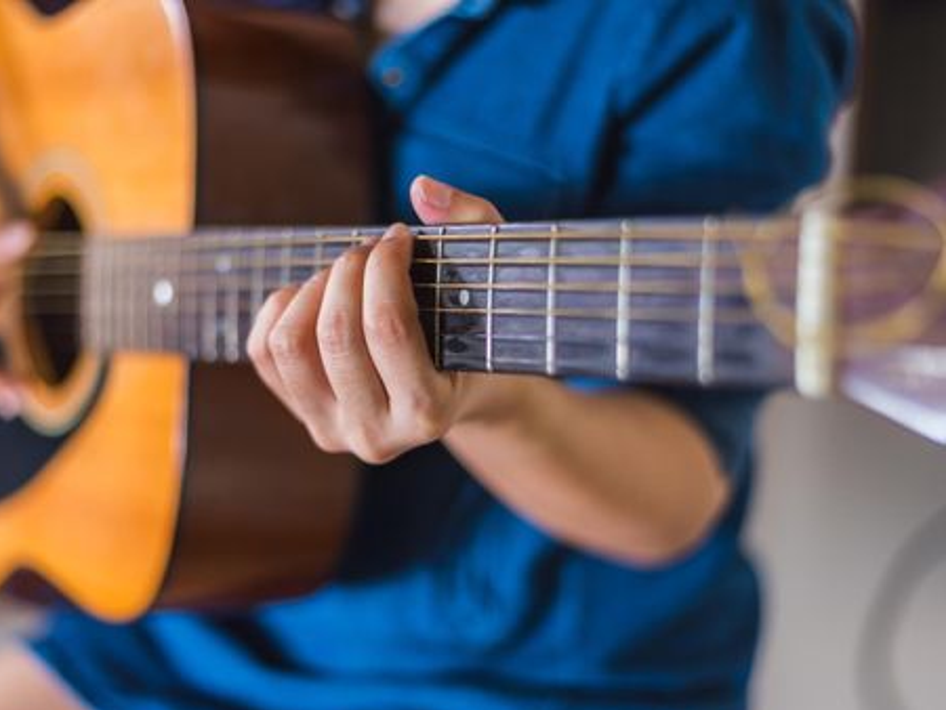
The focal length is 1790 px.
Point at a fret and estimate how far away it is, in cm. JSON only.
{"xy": [707, 307], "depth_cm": 56.3}
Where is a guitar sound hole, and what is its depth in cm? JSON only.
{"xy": [55, 297], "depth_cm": 94.1}
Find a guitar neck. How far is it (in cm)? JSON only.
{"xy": [459, 297], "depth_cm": 62.8}
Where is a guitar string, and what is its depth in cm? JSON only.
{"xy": [471, 238], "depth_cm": 61.9}
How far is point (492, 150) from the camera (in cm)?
72.0
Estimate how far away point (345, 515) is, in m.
0.864
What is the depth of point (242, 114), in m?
0.832
